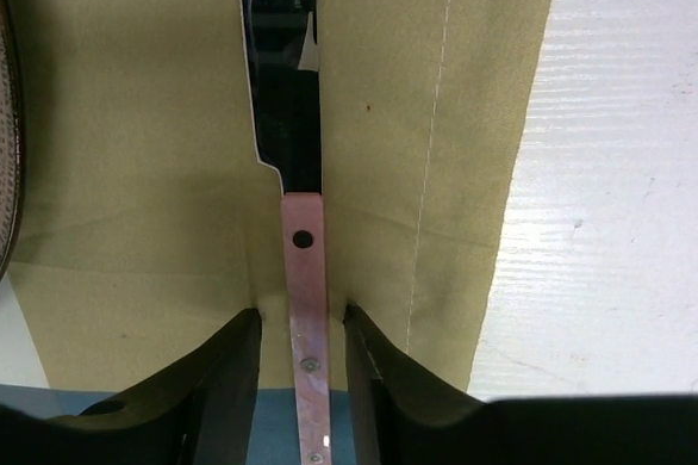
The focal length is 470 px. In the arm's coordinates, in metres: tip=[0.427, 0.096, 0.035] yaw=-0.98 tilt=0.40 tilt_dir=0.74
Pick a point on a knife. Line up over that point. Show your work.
Knife: pixel (303, 265)
Going straight down, the gripper lands at: (302, 317)
Offset right in the picture ~ 0.001 m
Offset up in the picture ~ 0.020 m
Picture right, in the arm's axes = (cos(yaw), sin(yaw)) = (cos(-0.98), sin(-0.98)) = (0.557, -0.830)
Picture up, in the arm's axes = (-sin(yaw), cos(yaw)) = (0.830, 0.557)
Move = offset right * picture right + offset up * picture up = 0.001 * (0.557, -0.830) + 0.020 * (0.830, 0.557) = (0.017, 0.010) m
Target = tip + move = (0.427, 0.096) + (0.017, 0.010) = (0.444, 0.106) m
Distance to move = sqrt(0.017**2 + 0.010**2) = 0.01972 m
Lined up before moving (within 0.02 m)? 0.01972 < 0.02, so yes
